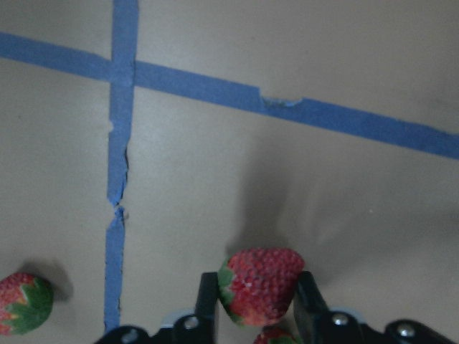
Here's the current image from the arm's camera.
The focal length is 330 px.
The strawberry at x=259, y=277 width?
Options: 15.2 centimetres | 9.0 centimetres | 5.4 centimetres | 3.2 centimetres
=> 3.2 centimetres
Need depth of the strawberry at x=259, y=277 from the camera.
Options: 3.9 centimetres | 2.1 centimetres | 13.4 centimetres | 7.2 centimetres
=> 13.4 centimetres
